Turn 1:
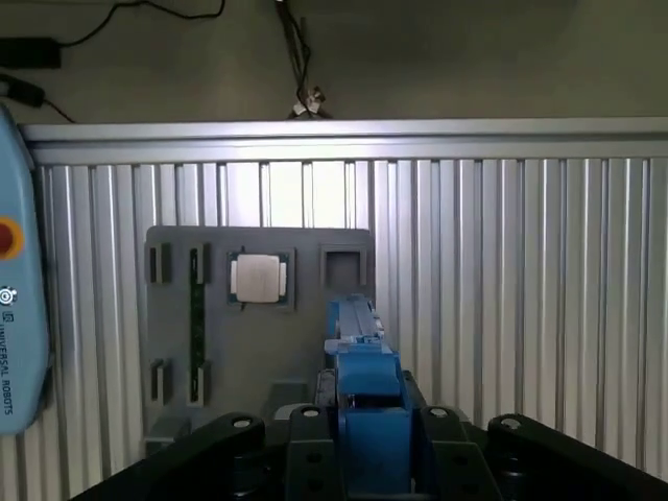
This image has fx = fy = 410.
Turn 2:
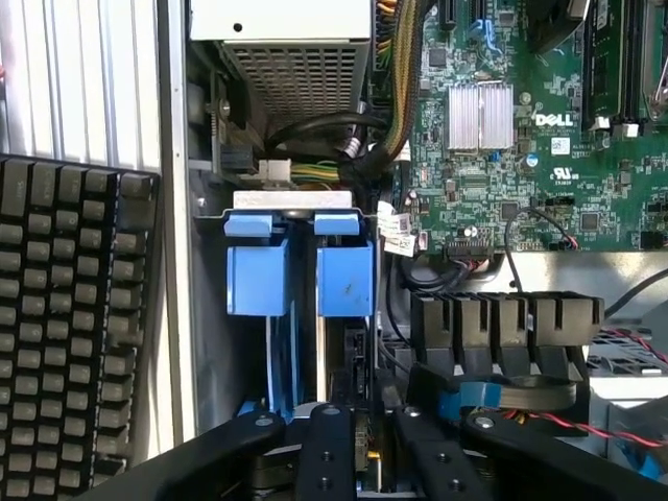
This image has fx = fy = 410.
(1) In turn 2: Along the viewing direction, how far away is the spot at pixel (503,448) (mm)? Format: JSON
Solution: {"estimate_mm": 90}
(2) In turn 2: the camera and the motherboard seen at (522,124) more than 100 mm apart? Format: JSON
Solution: {"estimate": true}
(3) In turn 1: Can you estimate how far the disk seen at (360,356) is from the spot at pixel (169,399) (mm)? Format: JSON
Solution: {"estimate_mm": 310}
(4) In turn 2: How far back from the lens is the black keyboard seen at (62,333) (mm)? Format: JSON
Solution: {"estimate_mm": 287}
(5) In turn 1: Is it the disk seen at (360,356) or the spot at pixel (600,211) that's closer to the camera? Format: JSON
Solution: {"estimate": "disk seen at (360,356)"}
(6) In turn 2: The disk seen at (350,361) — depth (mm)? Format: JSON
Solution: {"estimate_mm": 165}
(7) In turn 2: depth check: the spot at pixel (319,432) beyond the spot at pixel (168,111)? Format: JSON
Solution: {"estimate": false}
